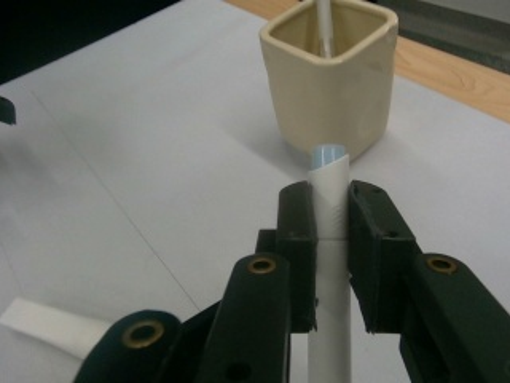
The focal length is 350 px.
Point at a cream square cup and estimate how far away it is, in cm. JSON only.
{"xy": [330, 91], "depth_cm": 23.1}
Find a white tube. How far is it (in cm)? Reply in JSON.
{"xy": [70, 331], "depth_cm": 21.6}
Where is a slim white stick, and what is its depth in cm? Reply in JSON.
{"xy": [325, 43], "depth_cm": 28.1}
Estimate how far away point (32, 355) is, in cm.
23.1
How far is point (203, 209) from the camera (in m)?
0.292
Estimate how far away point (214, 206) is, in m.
0.292
